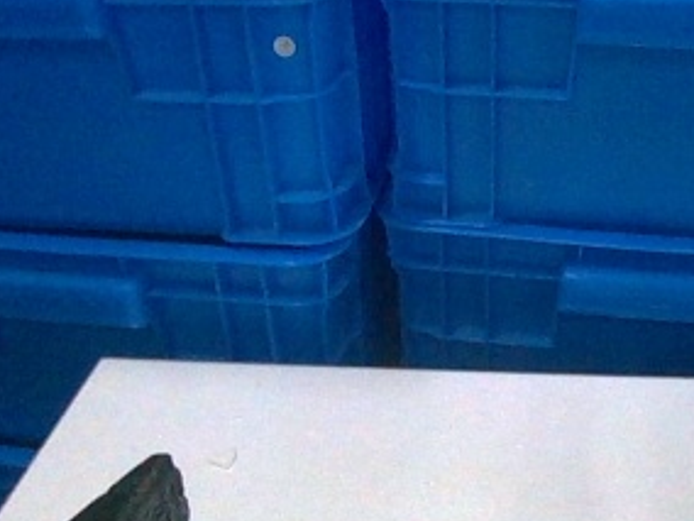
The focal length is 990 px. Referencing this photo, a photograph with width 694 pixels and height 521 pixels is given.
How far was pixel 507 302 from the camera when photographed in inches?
22.23

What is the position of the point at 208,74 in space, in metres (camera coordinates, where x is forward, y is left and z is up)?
(0.488, 0.064, 0.089)

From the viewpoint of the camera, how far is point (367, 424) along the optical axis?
493 millimetres

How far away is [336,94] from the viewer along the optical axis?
0.501 meters

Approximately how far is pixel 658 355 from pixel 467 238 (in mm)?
132

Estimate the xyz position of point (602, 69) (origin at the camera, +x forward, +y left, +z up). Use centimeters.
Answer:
(47.8, -12.6, 9.5)

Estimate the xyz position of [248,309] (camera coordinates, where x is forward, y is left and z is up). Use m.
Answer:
(0.552, 0.052, -0.026)

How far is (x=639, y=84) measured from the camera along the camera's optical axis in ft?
1.566

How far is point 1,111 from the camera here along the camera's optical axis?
0.531 meters

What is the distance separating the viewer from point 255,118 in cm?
49.8

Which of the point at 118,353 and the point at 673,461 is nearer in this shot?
the point at 673,461

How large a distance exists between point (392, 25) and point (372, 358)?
0.698ft

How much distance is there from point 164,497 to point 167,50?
41.4 cm

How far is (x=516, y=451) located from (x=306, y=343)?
5.71 inches

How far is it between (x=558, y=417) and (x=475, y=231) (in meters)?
0.115

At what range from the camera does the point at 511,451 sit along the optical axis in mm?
467

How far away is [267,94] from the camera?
49.0 cm

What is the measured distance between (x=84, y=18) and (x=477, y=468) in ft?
0.909

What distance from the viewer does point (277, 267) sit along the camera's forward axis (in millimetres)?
527

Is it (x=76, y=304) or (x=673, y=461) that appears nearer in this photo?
(x=673, y=461)
